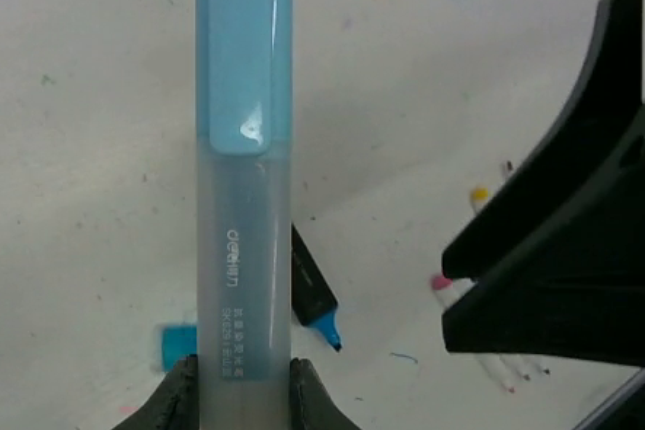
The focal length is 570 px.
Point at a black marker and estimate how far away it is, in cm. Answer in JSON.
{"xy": [315, 303], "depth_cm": 34.2}
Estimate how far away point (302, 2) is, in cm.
36.3
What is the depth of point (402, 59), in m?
0.397
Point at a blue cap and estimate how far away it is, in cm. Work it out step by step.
Location: (243, 5)
Endpoints: (195, 62), (290, 62)
Size in pixels = 290 − 195 = 95 px
Actual size ≈ 2.2 cm
Depth = focal length × actual size / size in pixels = 570 × 2.2 / 95 = 13.2 cm
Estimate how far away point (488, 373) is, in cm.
42.3
